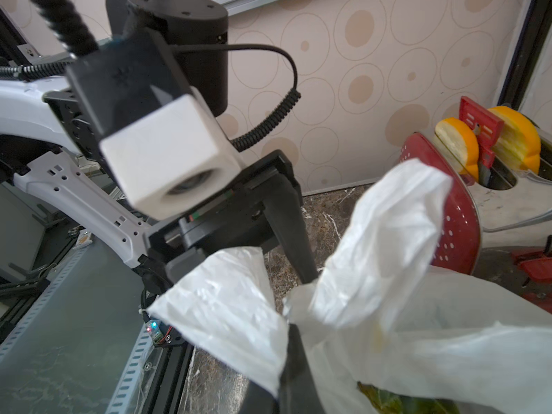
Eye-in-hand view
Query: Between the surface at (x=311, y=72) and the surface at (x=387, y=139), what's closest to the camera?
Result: The surface at (x=311, y=72) is closest.
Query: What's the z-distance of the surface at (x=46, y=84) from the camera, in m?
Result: About 0.212m from the camera.
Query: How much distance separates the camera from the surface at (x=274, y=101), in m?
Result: Roughly 0.558m from the viewpoint.
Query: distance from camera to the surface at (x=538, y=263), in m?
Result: Around 0.246m.
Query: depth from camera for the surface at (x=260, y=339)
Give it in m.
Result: 0.066m or so.
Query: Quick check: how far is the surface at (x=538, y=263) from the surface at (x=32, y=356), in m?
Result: My estimate is 0.882m.
